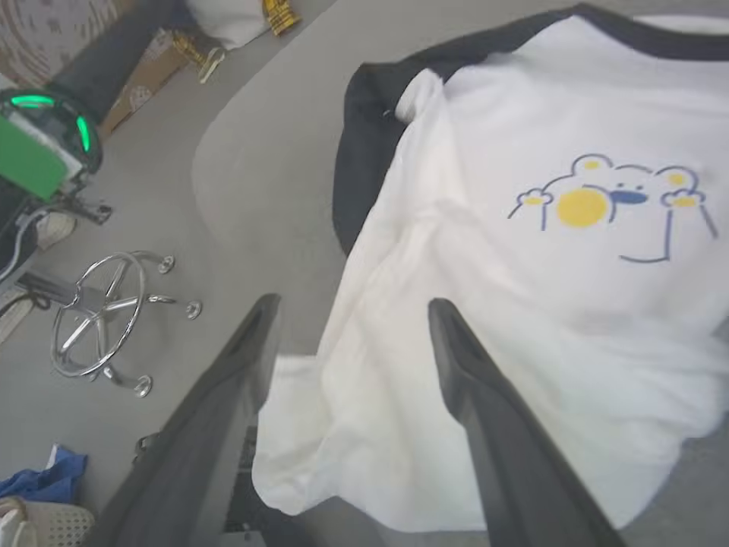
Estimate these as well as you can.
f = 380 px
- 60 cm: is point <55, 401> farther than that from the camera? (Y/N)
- Y.
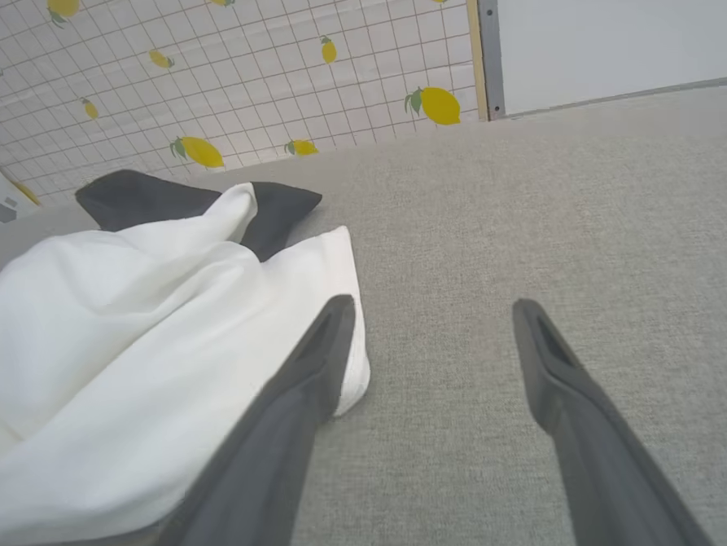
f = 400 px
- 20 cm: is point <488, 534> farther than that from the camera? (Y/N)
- N.
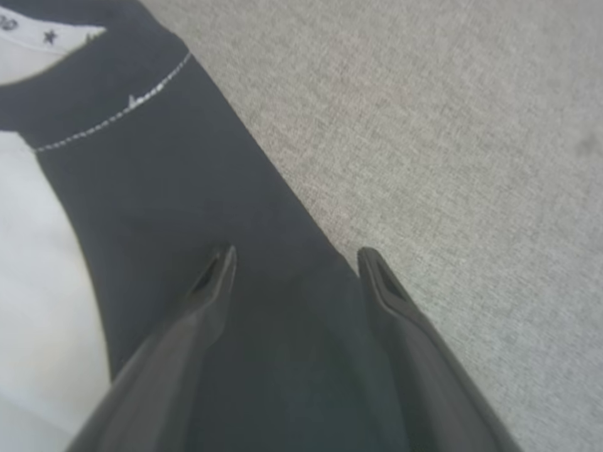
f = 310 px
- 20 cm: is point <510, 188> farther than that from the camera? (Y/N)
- N.
